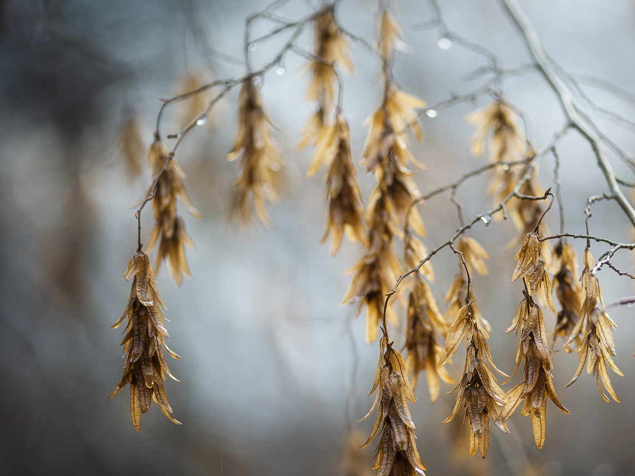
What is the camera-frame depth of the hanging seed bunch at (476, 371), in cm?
64.7
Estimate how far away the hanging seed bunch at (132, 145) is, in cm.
91.9
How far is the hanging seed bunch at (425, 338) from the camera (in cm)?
68.2
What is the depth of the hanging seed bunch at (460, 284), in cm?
69.2
